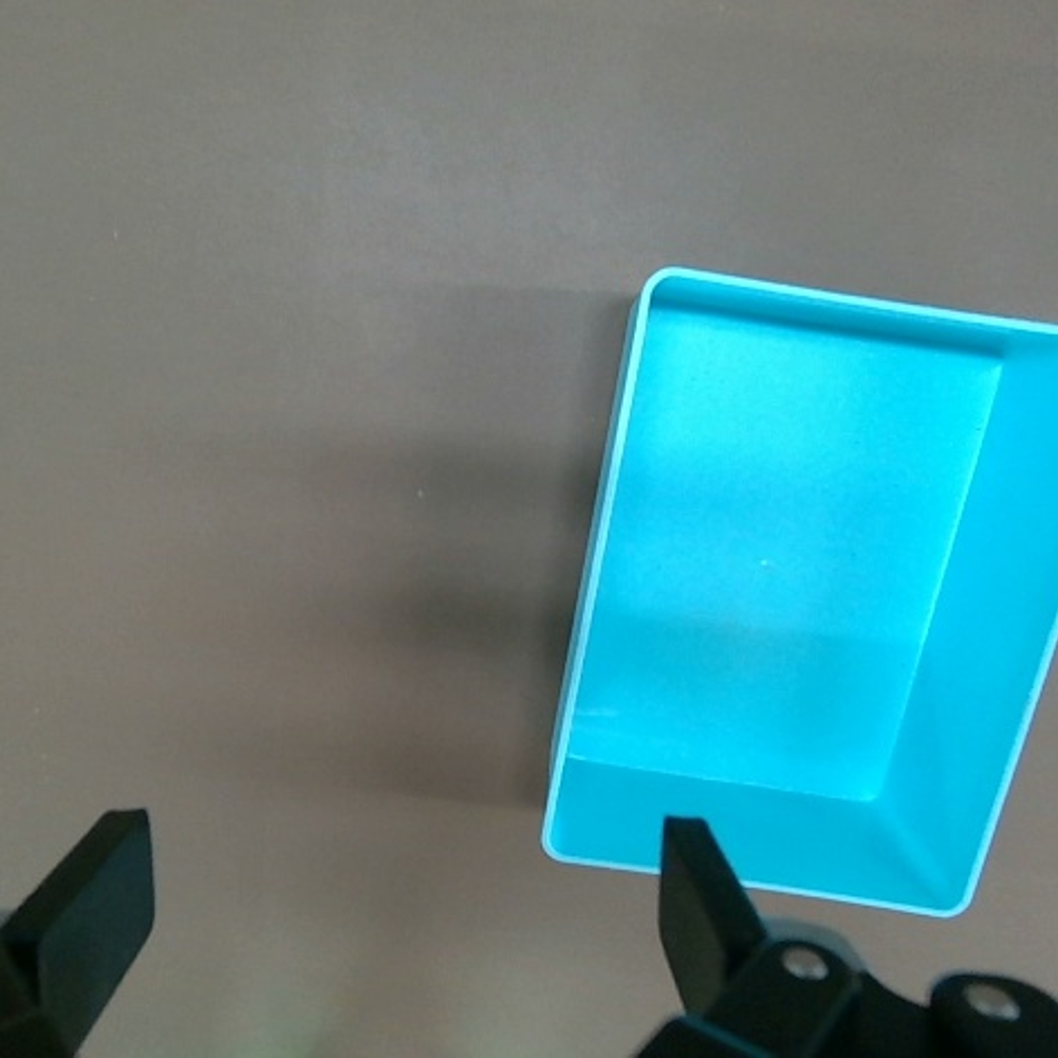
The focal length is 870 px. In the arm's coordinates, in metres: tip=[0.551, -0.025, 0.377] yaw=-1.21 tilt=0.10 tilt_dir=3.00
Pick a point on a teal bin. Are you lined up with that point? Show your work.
Teal bin: pixel (852, 487)
Where the gripper would land: (478, 494)
Error right in the image: about 0.226 m
Error up in the image: about 0.004 m
Image right, in the arm's axes = (cos(yaw), sin(yaw)) = (cos(-1.21), sin(-1.21)) = (0.353, -0.936)
Image up, in the arm's axes = (-sin(yaw), cos(yaw)) = (0.936, 0.353)
Move = error right * image right + error up * image up = 0.226 * (0.353, -0.936) + 0.004 * (0.936, 0.353) = (0.084, -0.210) m
Target = tip + move = (0.551, -0.025) + (0.084, -0.210) = (0.635, -0.235) m
Distance to move = sqrt(0.084^2 + (-0.210)^2) = 0.226 m
Lined up (within 0.02 m)? 0.226 >= 0.02, so no
